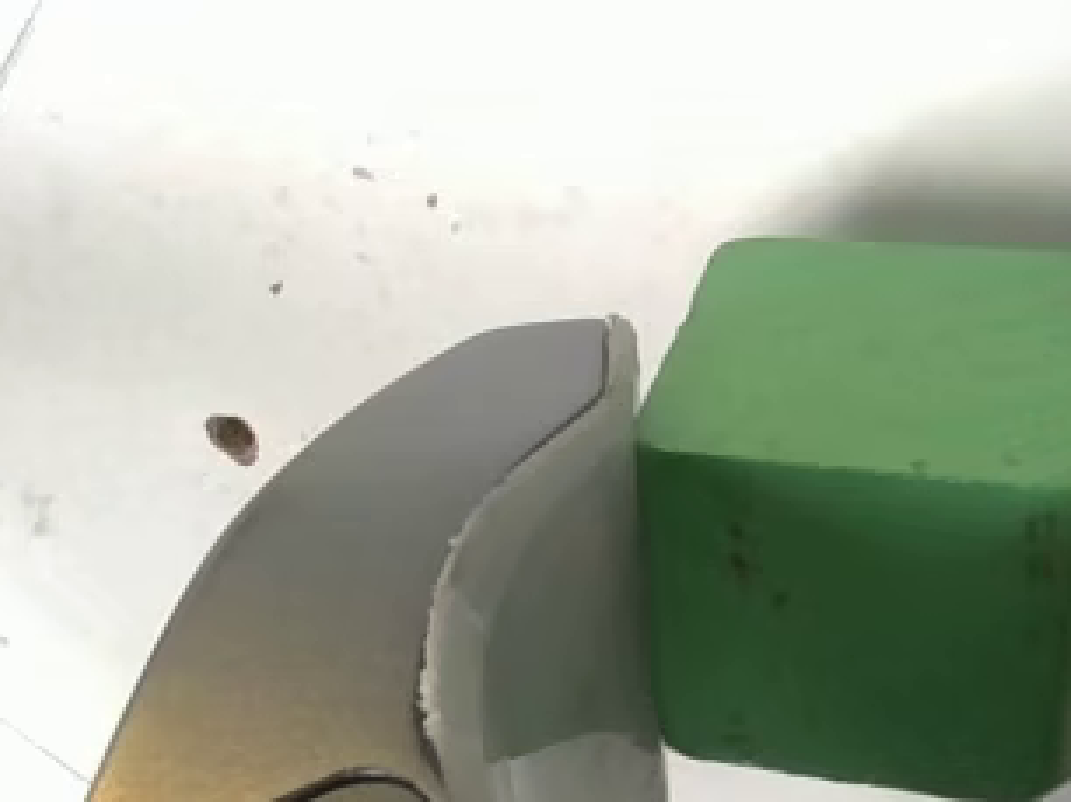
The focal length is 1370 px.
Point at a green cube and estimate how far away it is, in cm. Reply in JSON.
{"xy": [880, 506], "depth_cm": 10.9}
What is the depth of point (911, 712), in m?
0.12
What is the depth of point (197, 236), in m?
0.21
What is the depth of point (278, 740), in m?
0.08
